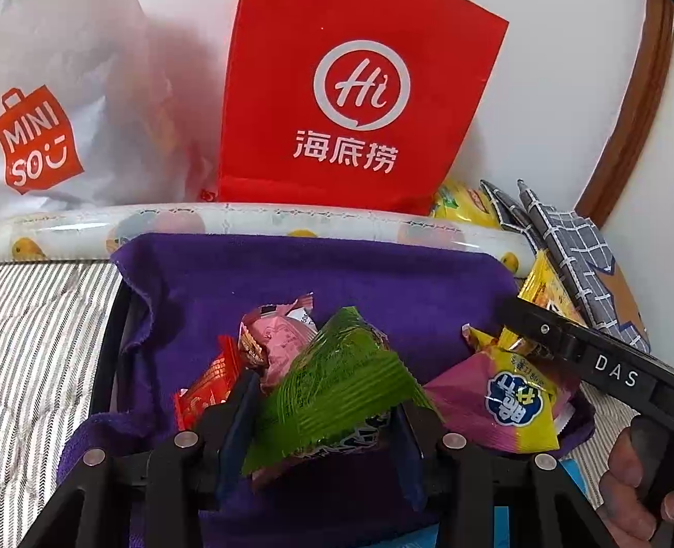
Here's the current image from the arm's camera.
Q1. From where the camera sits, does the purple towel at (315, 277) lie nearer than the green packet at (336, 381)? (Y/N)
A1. N

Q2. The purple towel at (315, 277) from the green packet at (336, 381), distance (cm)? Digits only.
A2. 17.6

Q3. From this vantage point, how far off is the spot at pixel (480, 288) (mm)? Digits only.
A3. 301

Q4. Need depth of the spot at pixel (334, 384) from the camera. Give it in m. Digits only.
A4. 0.086

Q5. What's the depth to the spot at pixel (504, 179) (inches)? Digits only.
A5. 18.6

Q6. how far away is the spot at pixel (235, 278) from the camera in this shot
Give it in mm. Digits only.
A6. 236

